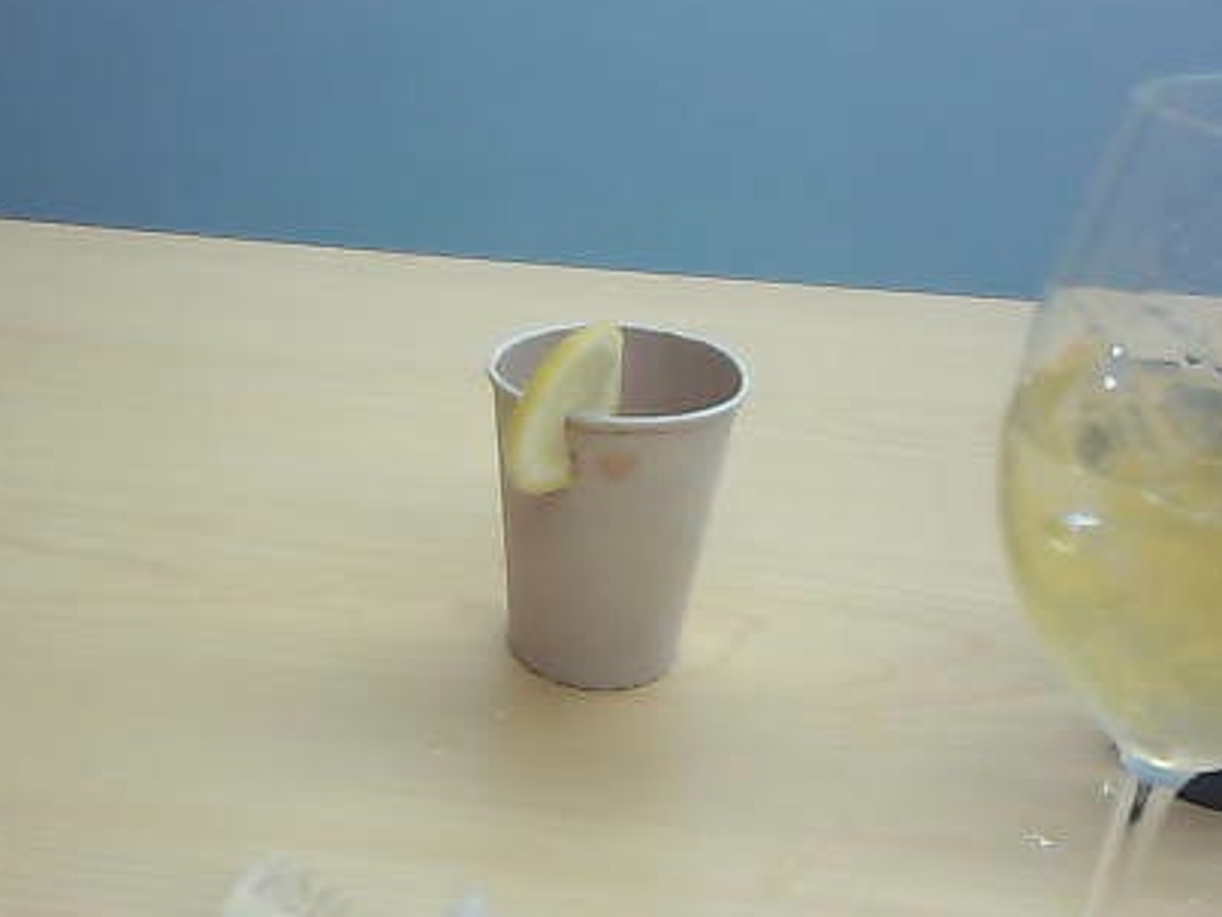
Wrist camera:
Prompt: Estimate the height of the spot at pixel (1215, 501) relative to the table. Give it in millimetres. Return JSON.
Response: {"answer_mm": 150}

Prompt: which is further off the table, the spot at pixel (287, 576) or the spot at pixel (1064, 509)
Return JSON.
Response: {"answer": "spot at pixel (1064, 509)"}

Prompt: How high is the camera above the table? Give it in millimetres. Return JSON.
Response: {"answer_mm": 235}

